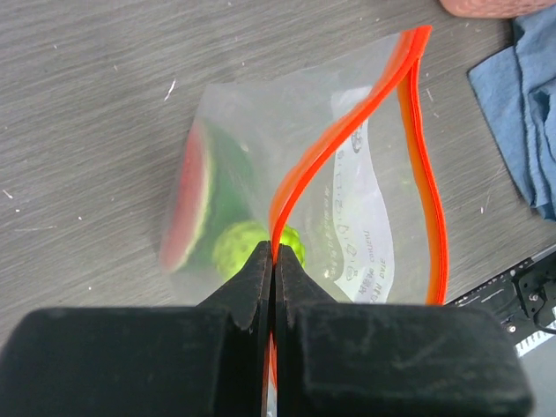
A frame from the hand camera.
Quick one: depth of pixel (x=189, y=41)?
0.360 meters
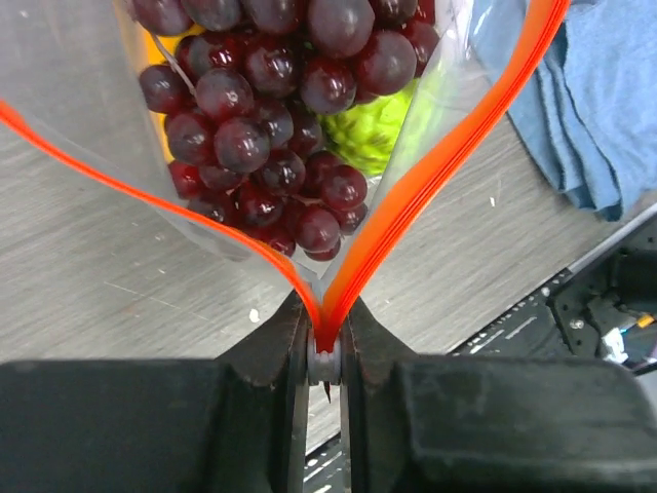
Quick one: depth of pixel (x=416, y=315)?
0.340 meters
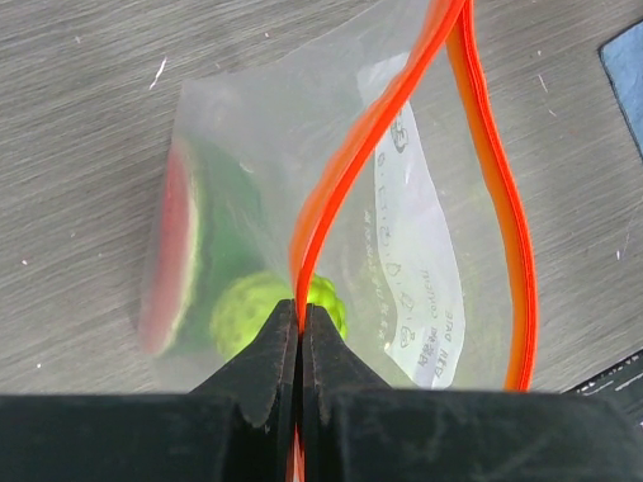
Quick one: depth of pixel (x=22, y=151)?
0.327 meters
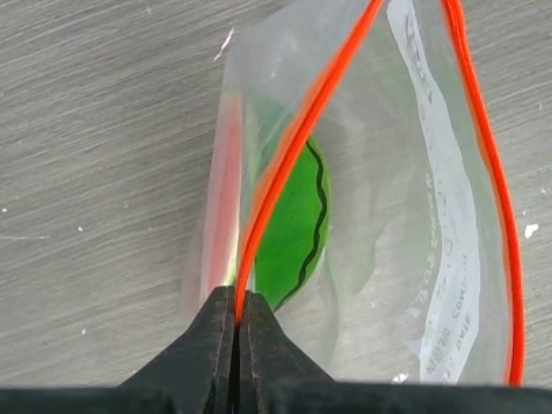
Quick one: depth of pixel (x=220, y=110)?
0.364 meters
